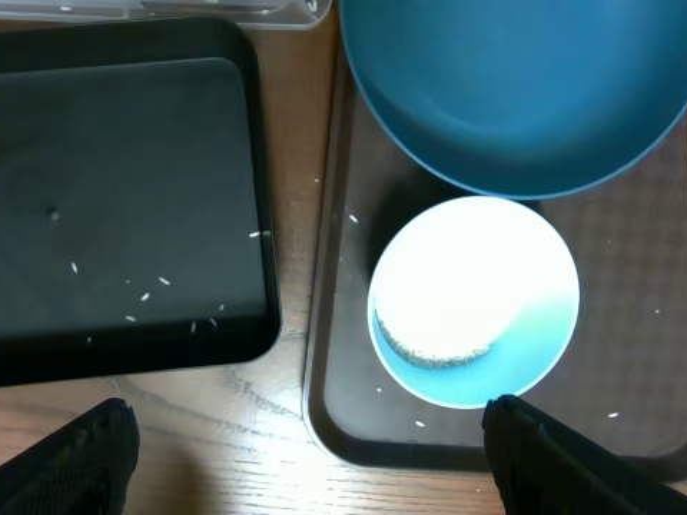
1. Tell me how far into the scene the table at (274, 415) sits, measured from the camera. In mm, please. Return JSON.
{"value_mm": 308}
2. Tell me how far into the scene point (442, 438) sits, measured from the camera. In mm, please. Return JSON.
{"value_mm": 322}
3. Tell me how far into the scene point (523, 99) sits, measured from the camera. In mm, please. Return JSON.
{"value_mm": 293}
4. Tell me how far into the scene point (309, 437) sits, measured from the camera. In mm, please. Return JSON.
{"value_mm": 313}
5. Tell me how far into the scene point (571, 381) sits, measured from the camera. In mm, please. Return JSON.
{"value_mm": 329}
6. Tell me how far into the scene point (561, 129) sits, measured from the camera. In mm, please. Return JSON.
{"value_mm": 292}
